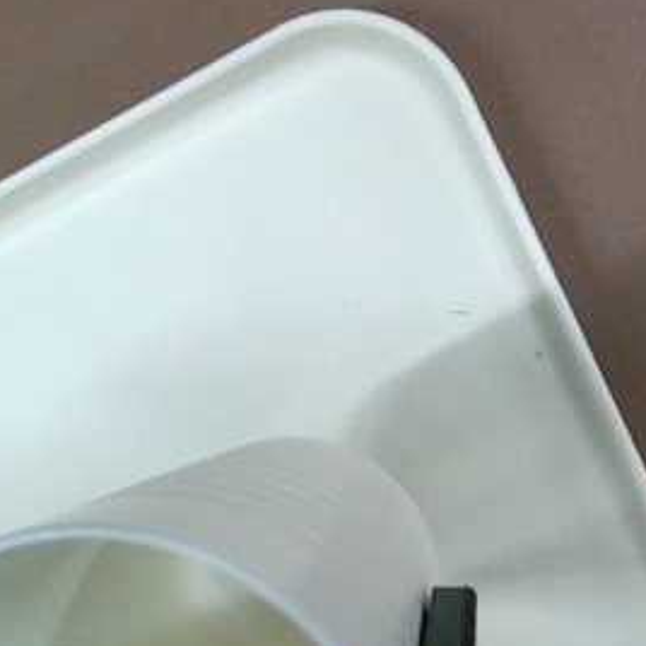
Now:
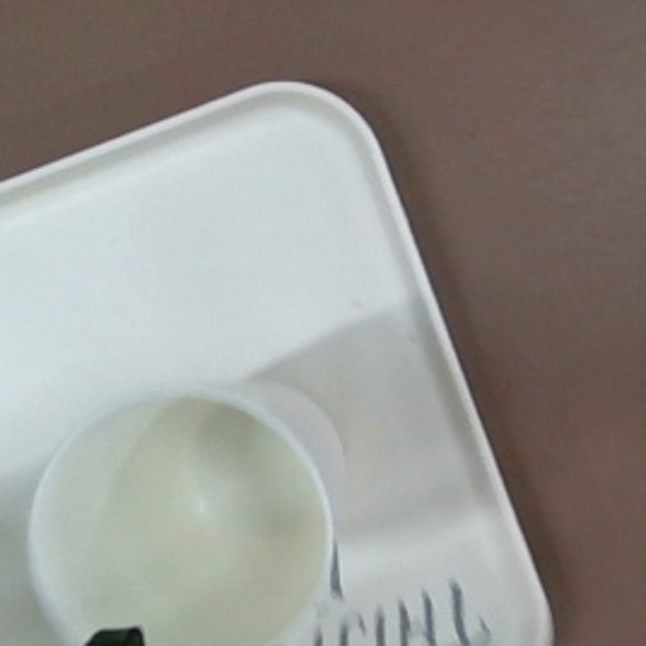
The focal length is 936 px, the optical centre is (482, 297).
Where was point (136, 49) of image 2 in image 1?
out of view
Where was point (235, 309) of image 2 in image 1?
[296, 331]
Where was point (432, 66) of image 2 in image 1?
out of view
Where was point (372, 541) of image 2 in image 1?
[507, 634]
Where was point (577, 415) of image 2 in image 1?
out of view
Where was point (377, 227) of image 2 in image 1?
[476, 202]
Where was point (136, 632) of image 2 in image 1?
on the gripper
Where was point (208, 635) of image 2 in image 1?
out of view
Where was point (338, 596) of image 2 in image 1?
out of view
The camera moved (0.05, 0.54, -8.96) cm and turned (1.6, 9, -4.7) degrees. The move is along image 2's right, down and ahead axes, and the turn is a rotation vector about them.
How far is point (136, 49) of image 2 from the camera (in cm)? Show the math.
Match in image 1: out of view, so can't triangulate
Depth ≈ 30.6 cm
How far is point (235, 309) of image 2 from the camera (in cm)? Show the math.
Match in image 1: (296, 331)
Lens distortion: small
With the camera's turn undone = (296, 331) rotated by (-1.6, -9, 4.7) degrees = (133, 337)
Parallax in x = 133 - 235 = -102 px
Pixels from centre = 133 - 482 = -349 px
Depth = (focal length × move right - pixels from centre × move ahead) / parallax = (936 × 0.05 - (-349) × (-8.96)) / (-102) = (46.8 - 3127.04) / (-102) = -3080.24 / (-102) = 30.2 cm
